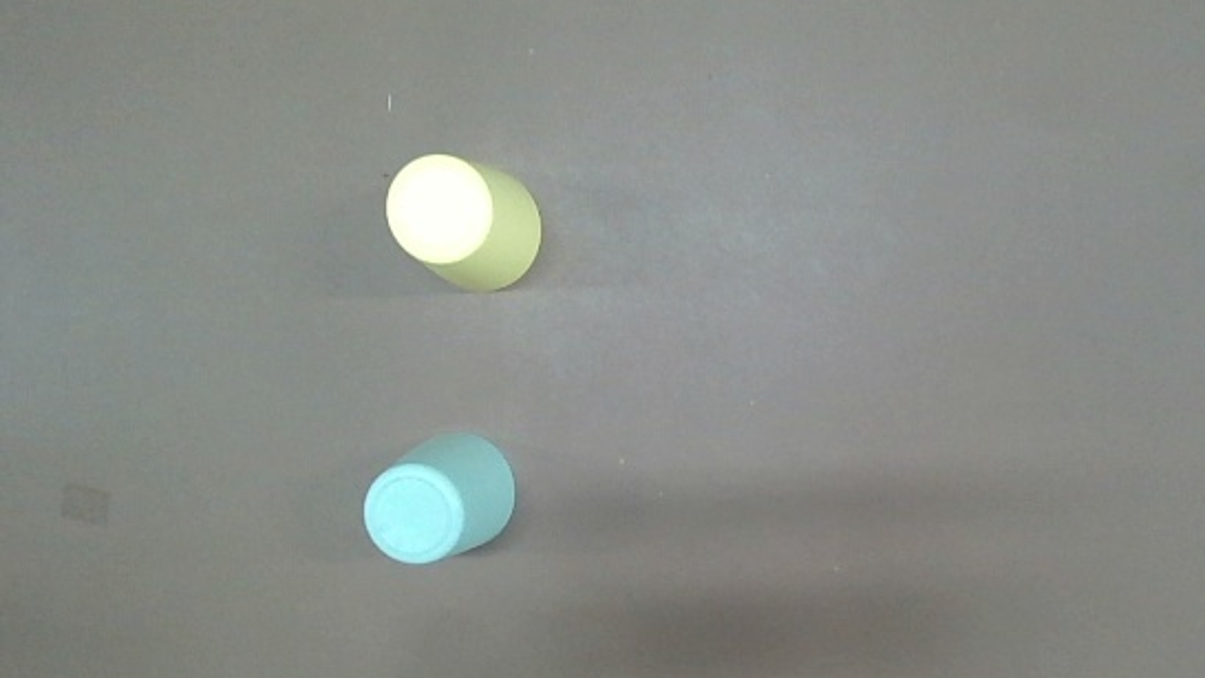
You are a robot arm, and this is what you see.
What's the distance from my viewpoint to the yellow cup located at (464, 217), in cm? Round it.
Approx. 45 cm

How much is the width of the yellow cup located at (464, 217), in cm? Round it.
Approx. 6 cm

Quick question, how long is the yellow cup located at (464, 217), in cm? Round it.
Approx. 9 cm

